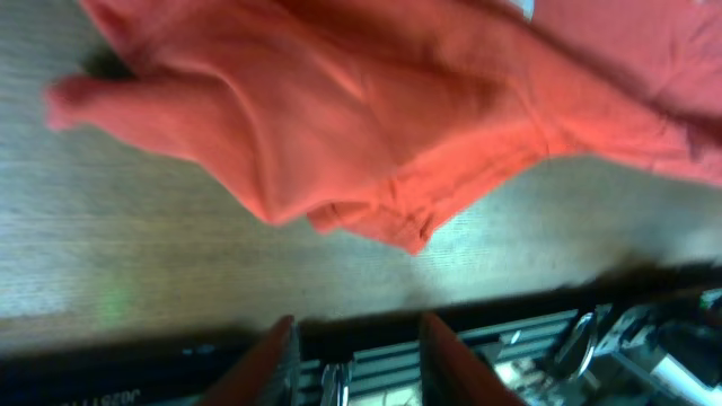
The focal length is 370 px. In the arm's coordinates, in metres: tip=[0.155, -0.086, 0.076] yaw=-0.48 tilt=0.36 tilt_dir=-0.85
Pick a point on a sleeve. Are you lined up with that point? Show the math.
Sleeve: at (340, 125)
Going straight down, the gripper lands at: (304, 195)
Error right in the picture ≈ 0.018 m
Error up in the picture ≈ 0.025 m
Picture right, in the arm's axes = (cos(yaw), sin(yaw)) = (cos(-0.48), sin(-0.48)) = (0.887, -0.462)
Picture up, in the arm's axes = (-sin(yaw), cos(yaw)) = (0.462, 0.887)
Move = error right * picture right + error up * picture up = 0.018 * (0.887, -0.462) + 0.025 * (0.462, 0.887) = (0.028, 0.014) m
New position = tip + move = (0.155, -0.086) + (0.028, 0.014) = (0.183, -0.072) m
Distance to move = sqrt(0.028^2 + 0.014^2) = 0.031 m
Lined up (within 0.02 m)? 0.031 >= 0.02, so no
